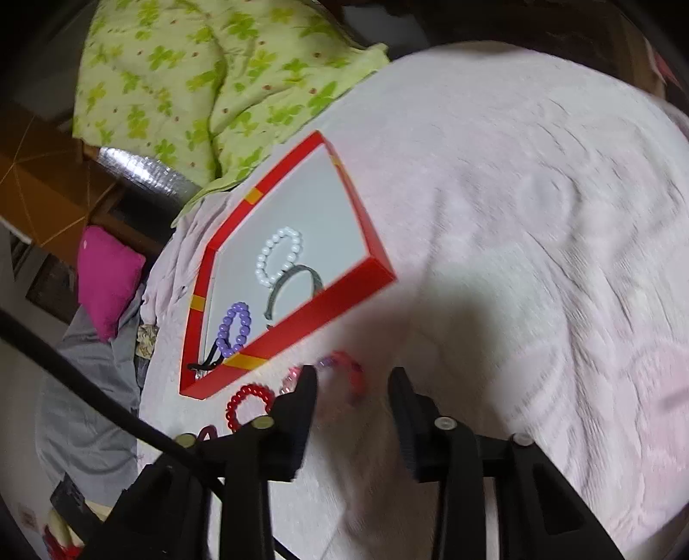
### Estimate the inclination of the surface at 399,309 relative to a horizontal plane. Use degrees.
0 deg

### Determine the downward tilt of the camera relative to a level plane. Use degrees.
41 deg

